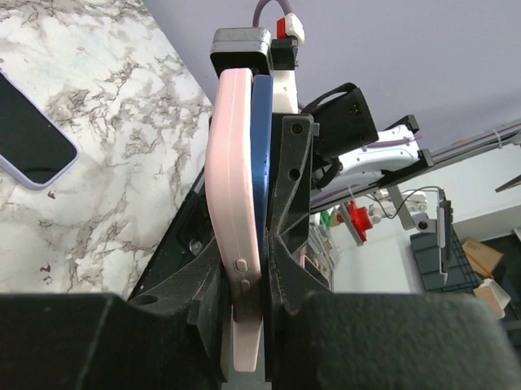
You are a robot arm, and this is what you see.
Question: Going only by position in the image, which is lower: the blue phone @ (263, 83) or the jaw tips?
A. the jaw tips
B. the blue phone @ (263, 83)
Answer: A

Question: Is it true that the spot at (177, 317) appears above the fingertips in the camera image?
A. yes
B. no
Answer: B

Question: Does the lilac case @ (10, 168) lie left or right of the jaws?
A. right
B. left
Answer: B

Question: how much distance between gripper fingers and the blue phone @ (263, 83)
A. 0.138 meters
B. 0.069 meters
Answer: B

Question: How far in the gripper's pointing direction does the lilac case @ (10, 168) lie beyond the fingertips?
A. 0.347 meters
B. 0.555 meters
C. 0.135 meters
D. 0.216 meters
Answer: C

